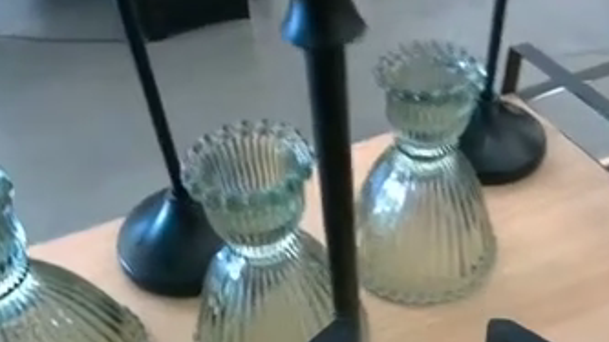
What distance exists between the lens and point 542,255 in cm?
25.5

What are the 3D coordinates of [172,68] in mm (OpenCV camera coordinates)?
(-496, -386, 2404)

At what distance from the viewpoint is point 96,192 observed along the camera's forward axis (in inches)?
74.47

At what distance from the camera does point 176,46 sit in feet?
8.325

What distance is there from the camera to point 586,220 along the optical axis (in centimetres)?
26.9

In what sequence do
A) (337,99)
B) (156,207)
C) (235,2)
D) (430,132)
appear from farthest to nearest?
(235,2) > (156,207) > (430,132) > (337,99)

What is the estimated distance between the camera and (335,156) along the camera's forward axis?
9.2cm

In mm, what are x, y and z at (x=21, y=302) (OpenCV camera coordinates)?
(-91, 43, 199)

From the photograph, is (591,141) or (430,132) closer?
(430,132)

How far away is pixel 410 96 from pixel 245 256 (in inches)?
3.07

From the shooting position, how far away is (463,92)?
0.672ft

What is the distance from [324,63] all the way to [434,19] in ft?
8.590

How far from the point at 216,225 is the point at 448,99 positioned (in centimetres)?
9.0

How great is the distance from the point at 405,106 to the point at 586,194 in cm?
13.3

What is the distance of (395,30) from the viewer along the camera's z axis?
8.252ft

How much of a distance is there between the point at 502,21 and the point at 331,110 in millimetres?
215

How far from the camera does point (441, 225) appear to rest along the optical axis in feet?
0.769

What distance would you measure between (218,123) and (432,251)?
191.6 centimetres

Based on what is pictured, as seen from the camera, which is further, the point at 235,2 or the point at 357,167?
the point at 235,2

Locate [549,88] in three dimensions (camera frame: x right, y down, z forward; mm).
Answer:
(888, -300, 2103)

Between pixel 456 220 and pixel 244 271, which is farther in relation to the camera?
pixel 456 220

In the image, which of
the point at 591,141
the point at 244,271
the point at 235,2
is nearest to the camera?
the point at 244,271

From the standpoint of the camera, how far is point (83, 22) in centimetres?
274.0
